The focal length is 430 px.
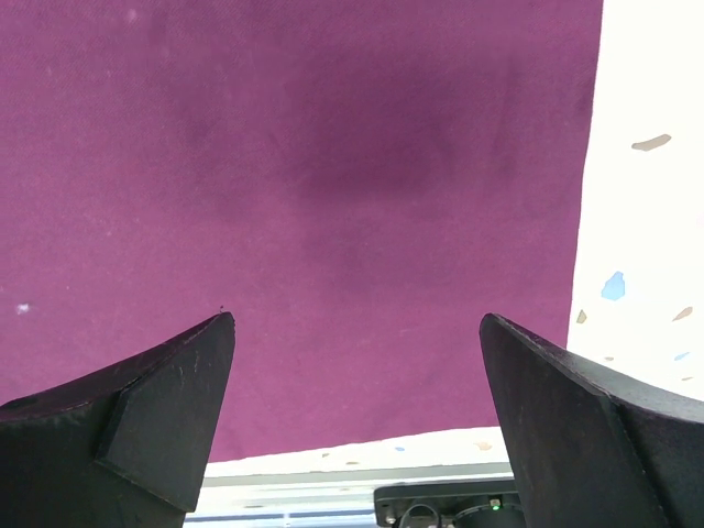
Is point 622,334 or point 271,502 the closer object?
point 622,334

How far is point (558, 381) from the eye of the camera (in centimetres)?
9.1

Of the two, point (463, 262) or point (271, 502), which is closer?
point (463, 262)

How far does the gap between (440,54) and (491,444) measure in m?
0.282

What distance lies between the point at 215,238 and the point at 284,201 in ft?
0.117

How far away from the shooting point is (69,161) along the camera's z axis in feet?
0.515

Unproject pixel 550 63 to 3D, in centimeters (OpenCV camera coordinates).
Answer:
(6.2, -6.7, 13.9)

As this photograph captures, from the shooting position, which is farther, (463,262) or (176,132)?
(463,262)

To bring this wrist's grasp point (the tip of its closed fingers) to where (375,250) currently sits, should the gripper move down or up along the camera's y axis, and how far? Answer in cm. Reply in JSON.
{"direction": "up", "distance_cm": 2.7}

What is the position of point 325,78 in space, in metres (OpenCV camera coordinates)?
(-0.012, -0.063, 0.140)

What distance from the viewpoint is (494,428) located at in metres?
0.304

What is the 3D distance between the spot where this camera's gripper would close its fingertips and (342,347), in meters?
0.088

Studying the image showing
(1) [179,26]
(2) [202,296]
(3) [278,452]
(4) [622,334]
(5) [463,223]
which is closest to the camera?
(1) [179,26]

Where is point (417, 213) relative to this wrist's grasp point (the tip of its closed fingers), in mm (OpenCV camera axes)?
(24, -41, 27)

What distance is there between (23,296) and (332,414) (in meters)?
0.180

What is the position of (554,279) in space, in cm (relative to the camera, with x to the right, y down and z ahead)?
(9.2, 0.4, 20.3)

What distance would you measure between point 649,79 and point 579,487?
0.135 metres

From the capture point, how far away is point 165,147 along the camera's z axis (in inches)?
6.10

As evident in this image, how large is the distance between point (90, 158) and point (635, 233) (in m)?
0.224

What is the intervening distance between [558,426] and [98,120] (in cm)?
16.7

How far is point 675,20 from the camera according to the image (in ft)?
0.434

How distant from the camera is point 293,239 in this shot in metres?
0.184

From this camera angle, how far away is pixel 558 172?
0.541 feet

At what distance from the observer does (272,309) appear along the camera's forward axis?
213 millimetres

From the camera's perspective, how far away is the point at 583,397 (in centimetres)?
8.1

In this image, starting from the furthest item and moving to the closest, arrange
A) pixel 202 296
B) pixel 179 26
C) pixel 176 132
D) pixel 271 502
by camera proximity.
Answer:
pixel 271 502 → pixel 202 296 → pixel 176 132 → pixel 179 26

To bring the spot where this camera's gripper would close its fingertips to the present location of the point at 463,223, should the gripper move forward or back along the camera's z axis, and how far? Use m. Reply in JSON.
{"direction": "forward", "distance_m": 0.031}
